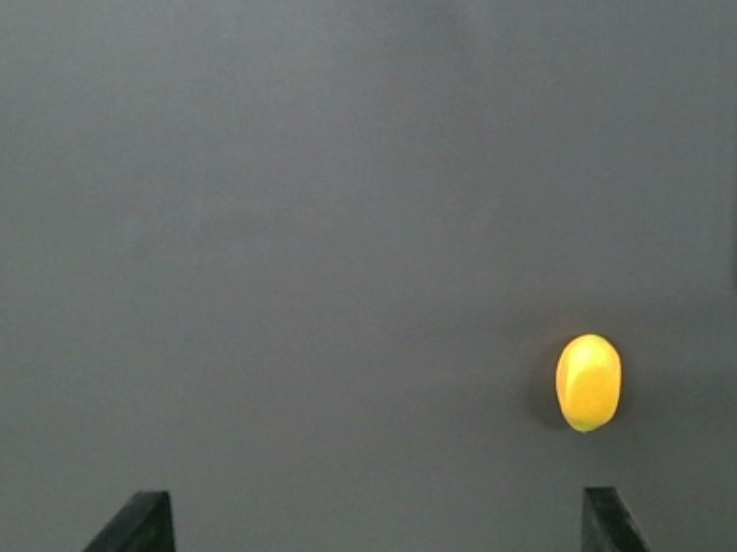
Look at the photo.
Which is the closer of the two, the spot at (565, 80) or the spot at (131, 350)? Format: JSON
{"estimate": "spot at (565, 80)"}
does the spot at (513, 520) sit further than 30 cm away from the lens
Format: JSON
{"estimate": true}
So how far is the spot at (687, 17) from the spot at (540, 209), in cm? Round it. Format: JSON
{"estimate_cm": 19}
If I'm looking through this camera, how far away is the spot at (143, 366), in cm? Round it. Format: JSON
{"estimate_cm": 64}
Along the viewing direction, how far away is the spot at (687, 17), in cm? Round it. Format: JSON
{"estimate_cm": 53}
